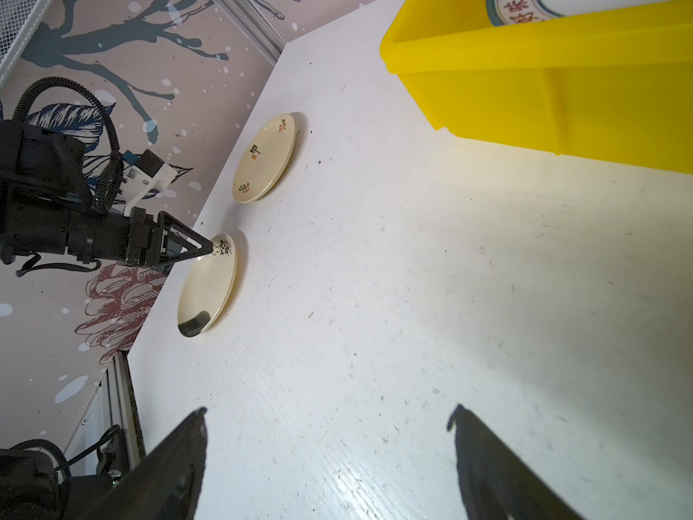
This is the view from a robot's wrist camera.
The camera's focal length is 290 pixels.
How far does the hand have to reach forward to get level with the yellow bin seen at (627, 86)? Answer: 3.2 in
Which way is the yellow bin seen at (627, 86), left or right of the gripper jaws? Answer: right
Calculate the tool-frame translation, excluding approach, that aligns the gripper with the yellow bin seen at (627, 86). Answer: 5.0 in right, 3.7 in up
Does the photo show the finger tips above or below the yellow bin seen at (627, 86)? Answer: below
